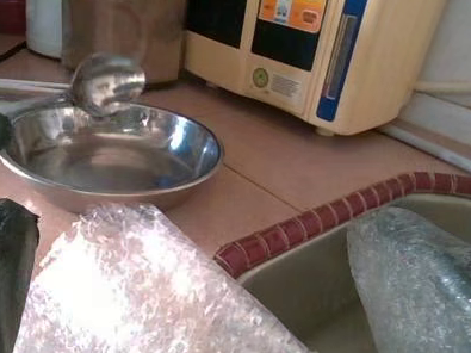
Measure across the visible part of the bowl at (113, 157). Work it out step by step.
Physical size ≈ 15.1 cm
Opposite edges: (3, 160), (222, 156)
Apparent size = √((222 - 3)² + (160 - 156)²) = 219 px
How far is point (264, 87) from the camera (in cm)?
48.0
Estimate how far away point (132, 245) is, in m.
0.23
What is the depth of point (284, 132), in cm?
48.3
